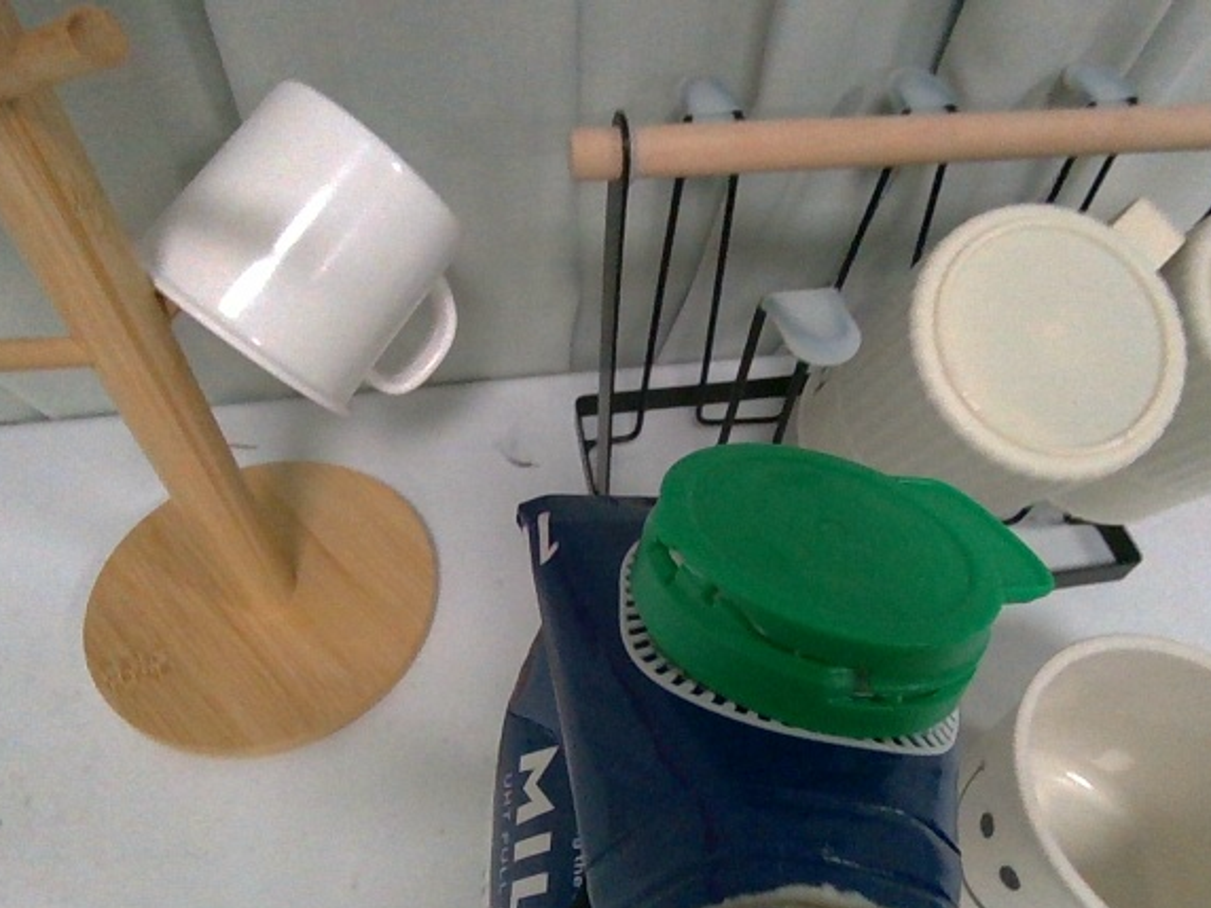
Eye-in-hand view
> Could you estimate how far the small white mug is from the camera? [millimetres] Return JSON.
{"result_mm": 218}
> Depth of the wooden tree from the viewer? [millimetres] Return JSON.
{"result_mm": 308}
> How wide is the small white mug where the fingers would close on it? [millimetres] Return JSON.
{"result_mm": 89}
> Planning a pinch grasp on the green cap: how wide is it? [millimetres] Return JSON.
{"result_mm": 30}
